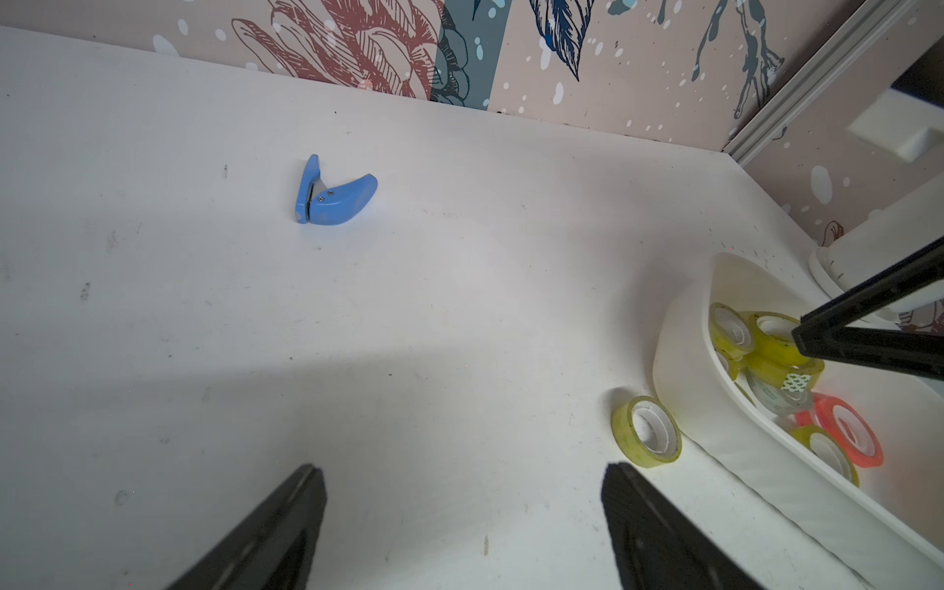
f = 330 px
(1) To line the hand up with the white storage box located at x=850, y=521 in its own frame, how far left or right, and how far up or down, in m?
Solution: right: 0.233 m, then down: 0.120 m
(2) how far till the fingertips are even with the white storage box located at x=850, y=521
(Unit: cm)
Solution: 5.6 cm
